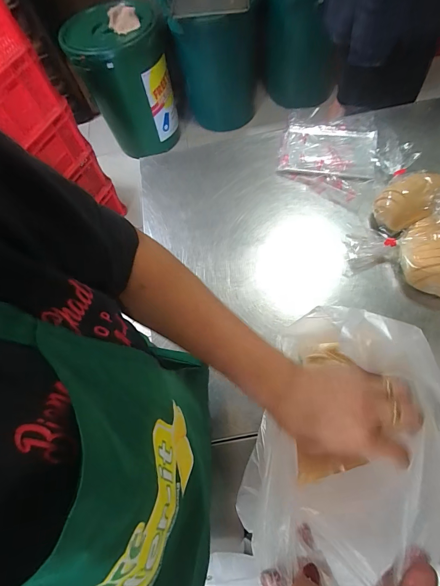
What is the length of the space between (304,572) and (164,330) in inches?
8.56

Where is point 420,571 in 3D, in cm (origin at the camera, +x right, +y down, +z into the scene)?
(12.8, 17.8, 17.8)

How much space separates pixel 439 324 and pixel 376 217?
0.686ft

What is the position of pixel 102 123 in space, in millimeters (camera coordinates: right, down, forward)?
(-724, -1043, 1973)

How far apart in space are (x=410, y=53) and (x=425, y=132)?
1.496 feet

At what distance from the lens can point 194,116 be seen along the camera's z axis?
199.5cm

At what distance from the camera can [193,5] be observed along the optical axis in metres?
1.505

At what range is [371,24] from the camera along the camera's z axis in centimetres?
76.6

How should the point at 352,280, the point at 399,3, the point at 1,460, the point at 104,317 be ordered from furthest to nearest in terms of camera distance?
the point at 399,3 → the point at 352,280 → the point at 104,317 → the point at 1,460

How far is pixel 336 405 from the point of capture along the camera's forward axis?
0.249m

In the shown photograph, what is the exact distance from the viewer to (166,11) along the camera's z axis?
1528mm

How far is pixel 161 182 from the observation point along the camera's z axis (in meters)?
0.658

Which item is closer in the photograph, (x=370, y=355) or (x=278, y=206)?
(x=370, y=355)

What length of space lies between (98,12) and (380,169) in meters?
1.507

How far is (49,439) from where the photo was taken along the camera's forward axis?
0.466 ft

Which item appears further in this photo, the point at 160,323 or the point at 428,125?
the point at 428,125

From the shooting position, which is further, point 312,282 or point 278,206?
point 278,206

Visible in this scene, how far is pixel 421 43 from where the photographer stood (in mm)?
888

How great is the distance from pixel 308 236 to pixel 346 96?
27.60 inches

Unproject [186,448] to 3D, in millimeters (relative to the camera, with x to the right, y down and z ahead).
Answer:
(-26, 123, 234)

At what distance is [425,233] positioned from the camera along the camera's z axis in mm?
475

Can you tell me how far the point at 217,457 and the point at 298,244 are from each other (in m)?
0.383

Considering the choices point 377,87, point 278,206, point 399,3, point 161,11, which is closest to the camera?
point 278,206
